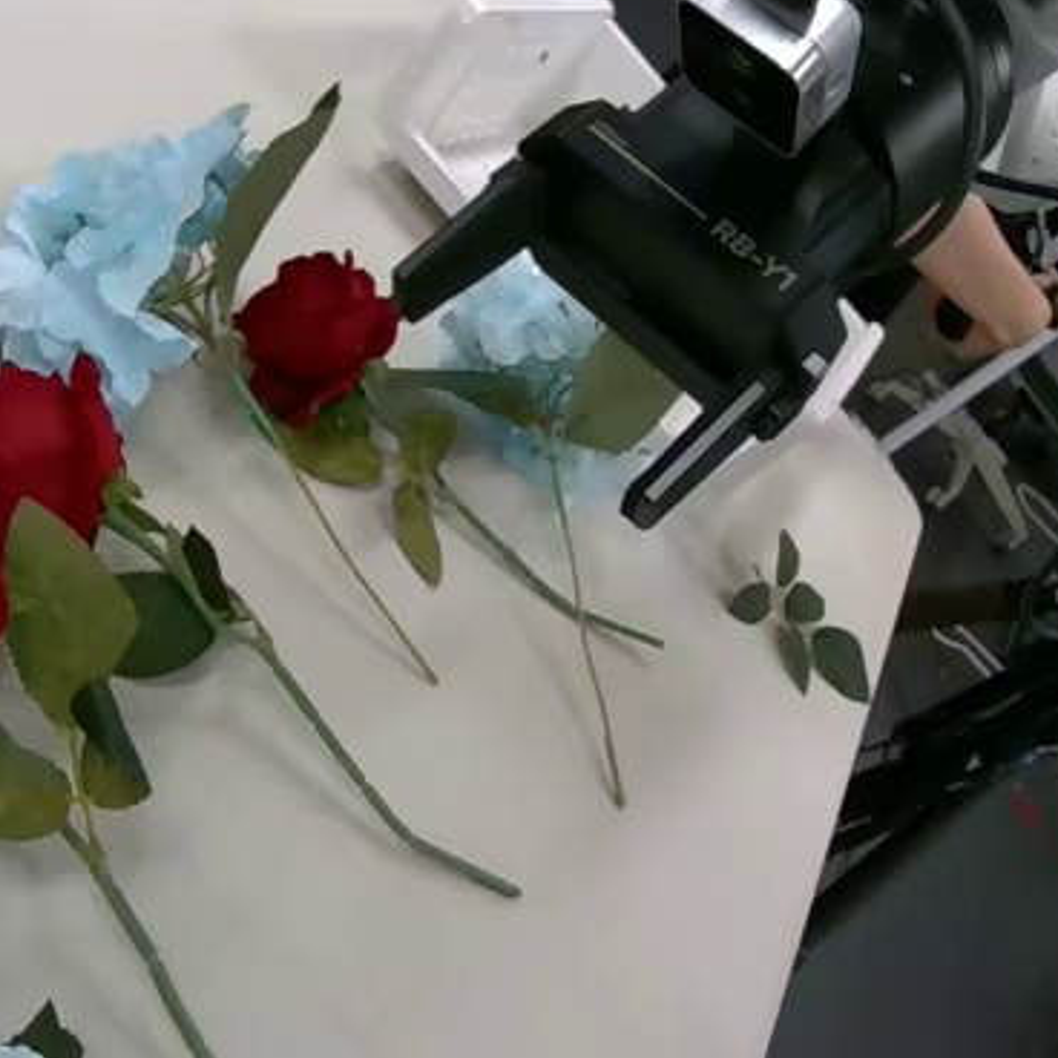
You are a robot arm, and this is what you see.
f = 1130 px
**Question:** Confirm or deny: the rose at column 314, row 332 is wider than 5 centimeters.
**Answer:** Yes.

